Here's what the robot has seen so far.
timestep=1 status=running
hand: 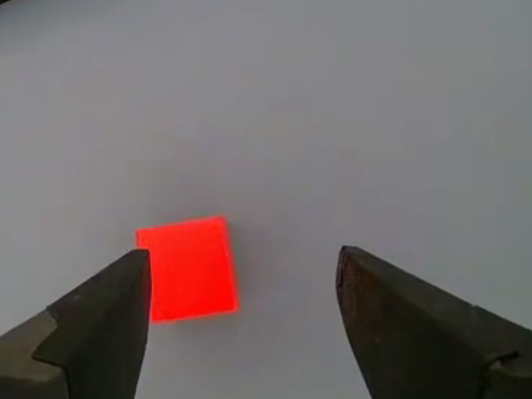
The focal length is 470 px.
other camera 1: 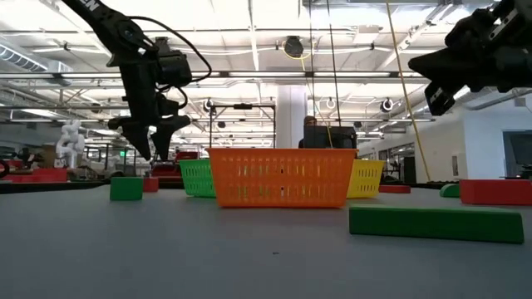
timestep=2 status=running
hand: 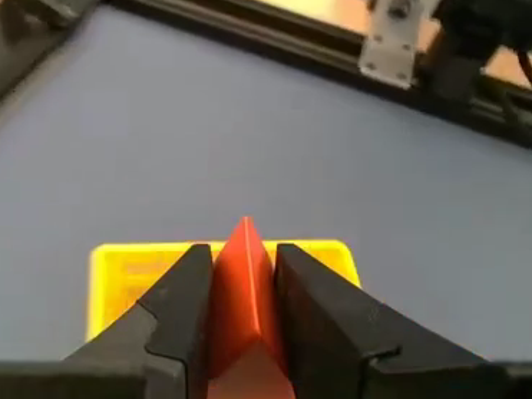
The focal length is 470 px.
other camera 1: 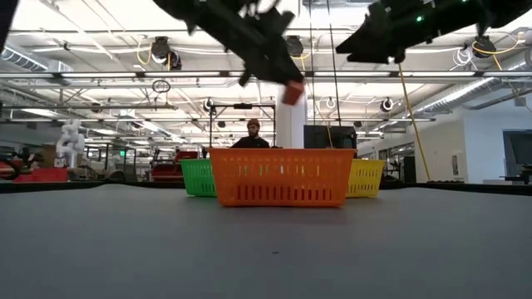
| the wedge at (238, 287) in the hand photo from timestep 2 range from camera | 9 centimetres |
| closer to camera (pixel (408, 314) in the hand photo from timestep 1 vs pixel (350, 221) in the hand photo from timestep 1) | pixel (408, 314) in the hand photo from timestep 1 |
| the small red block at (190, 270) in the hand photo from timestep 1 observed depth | 15 centimetres |
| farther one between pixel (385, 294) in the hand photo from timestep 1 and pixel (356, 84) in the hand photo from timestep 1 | pixel (356, 84) in the hand photo from timestep 1 |
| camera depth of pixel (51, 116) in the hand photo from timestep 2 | 37 centimetres |
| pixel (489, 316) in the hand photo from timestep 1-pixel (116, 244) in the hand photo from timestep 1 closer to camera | pixel (489, 316) in the hand photo from timestep 1 |
